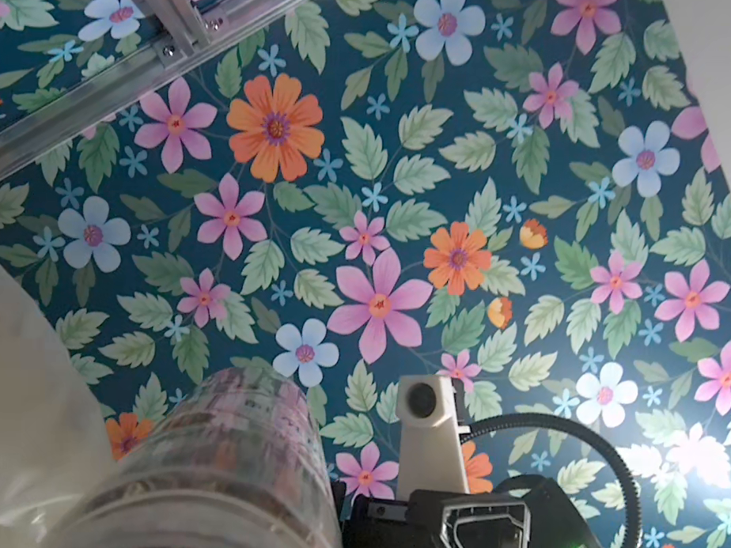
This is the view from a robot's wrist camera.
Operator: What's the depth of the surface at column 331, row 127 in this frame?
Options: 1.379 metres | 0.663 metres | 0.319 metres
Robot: 0.663 metres
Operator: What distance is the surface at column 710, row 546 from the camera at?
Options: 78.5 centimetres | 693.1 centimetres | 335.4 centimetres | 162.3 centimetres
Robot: 78.5 centimetres
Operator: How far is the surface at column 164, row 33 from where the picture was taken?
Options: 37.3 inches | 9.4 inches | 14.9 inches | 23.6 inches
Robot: 23.6 inches
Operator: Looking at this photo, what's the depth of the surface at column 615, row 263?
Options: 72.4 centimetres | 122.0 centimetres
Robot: 72.4 centimetres
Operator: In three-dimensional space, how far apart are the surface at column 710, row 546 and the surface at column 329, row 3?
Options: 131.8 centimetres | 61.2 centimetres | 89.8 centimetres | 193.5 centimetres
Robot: 89.8 centimetres
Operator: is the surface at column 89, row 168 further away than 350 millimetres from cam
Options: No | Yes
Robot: Yes
